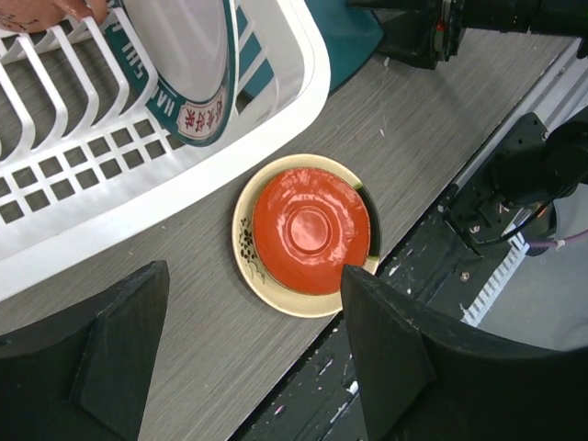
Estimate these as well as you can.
- Let me know the depth of the teal-rimmed white plate located at (184, 47). Give it in mm. Format: JSON
- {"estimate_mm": 264}
- Are the camera and the surface at (191, 341) separated by more than 800 millimeters? Format: JSON
- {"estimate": false}
- Depth to the surface at (270, 363), please. Give it in mm. Format: JSON
- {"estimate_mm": 360}
- Checking: how far is the surface at (360, 276) from my camera right now? Give it in mm. Format: JSON
- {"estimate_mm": 127}
